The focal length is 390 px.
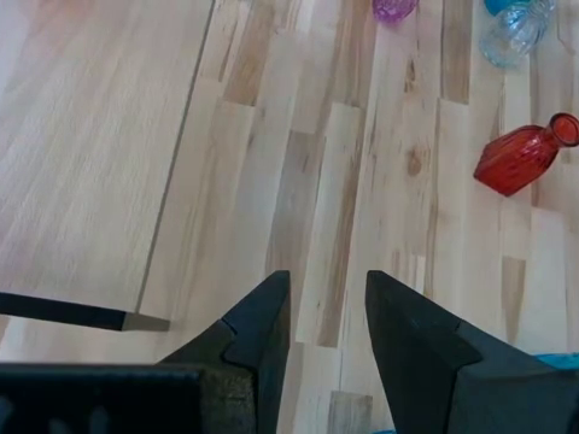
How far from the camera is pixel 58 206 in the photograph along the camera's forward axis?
25.4 cm

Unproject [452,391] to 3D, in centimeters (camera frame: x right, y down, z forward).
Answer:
(2.5, 2.7, 5.9)

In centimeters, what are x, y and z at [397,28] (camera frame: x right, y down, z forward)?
(14.4, -25.1, 51.6)

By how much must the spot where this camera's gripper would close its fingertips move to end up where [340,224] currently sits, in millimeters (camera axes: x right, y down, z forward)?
(44, -11, 324)

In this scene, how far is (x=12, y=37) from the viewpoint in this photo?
28.0 cm

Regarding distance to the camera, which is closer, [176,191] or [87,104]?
[87,104]

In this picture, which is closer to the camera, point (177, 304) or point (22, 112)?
point (22, 112)

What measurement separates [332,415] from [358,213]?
210 mm

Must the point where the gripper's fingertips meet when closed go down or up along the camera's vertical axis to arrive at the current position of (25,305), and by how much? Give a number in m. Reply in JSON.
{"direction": "down", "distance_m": 0.026}

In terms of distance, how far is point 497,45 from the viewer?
513mm

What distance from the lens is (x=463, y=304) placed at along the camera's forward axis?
16.85 inches

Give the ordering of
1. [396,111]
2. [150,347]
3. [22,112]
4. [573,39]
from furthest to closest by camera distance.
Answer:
[573,39] → [396,111] → [150,347] → [22,112]

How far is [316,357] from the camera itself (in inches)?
15.45

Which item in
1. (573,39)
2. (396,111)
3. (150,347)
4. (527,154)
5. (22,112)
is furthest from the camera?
(573,39)

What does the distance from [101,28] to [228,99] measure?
0.579ft

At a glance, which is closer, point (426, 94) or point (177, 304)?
point (177, 304)

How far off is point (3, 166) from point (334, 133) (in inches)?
12.71

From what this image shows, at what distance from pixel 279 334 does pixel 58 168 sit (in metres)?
0.241

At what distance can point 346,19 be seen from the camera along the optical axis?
0.508 meters

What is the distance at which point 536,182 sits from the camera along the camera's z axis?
482mm

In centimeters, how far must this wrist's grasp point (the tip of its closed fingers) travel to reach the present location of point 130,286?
17.9

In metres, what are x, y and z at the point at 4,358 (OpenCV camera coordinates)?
(-0.258, 0.128, 0.354)

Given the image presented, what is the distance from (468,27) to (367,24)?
0.149 m

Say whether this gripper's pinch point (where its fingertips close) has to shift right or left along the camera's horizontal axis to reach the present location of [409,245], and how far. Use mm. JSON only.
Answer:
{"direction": "right", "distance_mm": 123}

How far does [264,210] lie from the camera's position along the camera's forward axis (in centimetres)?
42.5

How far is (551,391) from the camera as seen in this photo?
0.130 feet

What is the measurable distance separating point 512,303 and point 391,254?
15.1 cm
